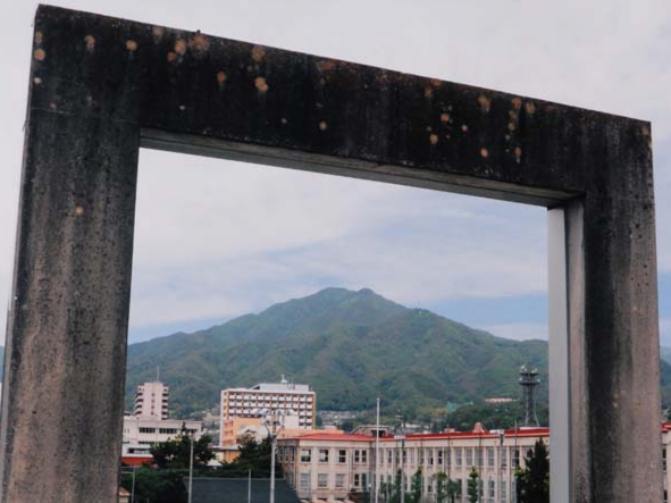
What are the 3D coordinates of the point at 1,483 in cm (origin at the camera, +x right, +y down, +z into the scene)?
(-109, 76, 312)

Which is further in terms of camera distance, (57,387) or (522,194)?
(522,194)

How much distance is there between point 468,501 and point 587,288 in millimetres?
48450

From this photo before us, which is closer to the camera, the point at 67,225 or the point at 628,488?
the point at 67,225

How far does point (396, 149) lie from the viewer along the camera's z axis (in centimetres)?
386

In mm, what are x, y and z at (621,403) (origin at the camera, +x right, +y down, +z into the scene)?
(1205, 641, 4016)

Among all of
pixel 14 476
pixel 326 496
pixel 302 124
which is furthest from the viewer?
pixel 326 496

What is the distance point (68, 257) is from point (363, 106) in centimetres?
131

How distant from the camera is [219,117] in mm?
3611

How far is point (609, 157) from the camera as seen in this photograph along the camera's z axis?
4212 mm

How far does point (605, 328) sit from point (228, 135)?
1.79m

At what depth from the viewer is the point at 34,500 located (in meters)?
3.16

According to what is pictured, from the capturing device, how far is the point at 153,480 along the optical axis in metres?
42.8

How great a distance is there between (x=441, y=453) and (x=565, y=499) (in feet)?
162

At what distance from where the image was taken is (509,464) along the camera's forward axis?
4354 centimetres

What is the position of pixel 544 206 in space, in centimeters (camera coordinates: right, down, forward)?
(95, -21, 433)

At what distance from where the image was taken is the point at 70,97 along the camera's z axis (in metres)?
3.39

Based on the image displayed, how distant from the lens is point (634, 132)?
427cm

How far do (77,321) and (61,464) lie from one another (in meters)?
0.48

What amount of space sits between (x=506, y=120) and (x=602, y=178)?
514mm

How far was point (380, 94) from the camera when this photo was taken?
12.7ft

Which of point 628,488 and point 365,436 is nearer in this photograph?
point 628,488

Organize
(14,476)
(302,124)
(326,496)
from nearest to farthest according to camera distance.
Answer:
1. (14,476)
2. (302,124)
3. (326,496)
